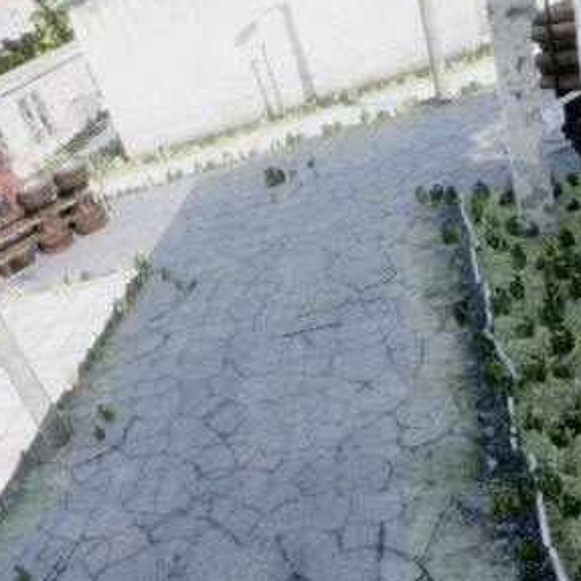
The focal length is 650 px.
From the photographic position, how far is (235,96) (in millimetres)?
29935

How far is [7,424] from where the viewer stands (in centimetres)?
1363

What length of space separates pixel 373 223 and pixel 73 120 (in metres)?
36.1

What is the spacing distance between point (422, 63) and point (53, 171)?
52.4ft

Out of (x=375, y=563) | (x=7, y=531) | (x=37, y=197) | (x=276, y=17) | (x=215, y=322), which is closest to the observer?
(x=375, y=563)

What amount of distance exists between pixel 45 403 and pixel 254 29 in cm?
2158

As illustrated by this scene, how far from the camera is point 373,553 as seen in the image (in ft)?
27.9

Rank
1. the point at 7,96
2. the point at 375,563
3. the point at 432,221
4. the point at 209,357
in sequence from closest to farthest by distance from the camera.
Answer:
the point at 375,563 → the point at 209,357 → the point at 432,221 → the point at 7,96

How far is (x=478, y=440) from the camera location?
976cm

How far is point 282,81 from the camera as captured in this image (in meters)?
29.5

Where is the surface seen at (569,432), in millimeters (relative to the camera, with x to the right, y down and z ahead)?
(3601, 1894, 9490)

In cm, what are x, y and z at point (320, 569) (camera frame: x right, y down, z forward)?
(32, 353, 836)

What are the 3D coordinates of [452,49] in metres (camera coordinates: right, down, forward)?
(6.29, -9.85, 28.33)

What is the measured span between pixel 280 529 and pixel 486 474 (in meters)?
2.84

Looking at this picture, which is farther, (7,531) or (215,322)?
(215,322)

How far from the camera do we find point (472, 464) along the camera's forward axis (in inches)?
370

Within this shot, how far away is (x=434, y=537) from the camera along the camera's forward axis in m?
8.50

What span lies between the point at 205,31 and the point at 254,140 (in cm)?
551

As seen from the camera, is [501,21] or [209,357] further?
[209,357]

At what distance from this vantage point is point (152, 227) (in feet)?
73.3

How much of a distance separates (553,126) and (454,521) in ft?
44.6

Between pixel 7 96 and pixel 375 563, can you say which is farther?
pixel 7 96

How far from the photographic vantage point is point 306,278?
15573mm
